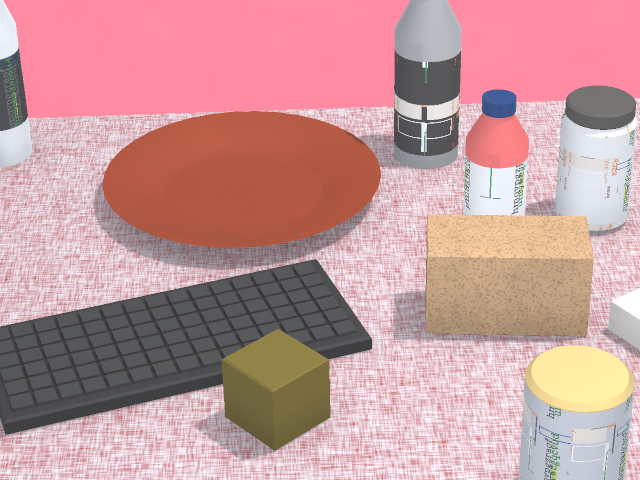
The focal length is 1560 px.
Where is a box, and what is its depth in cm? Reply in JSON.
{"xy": [508, 275], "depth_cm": 125.8}
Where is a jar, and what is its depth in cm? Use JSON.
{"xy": [596, 156], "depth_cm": 137.6}
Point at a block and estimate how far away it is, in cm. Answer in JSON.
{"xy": [276, 388], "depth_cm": 113.9}
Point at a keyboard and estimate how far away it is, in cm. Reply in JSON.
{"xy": [163, 343], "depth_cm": 126.4}
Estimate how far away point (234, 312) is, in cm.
129.5
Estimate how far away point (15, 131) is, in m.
1.54
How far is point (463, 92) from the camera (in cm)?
173.6
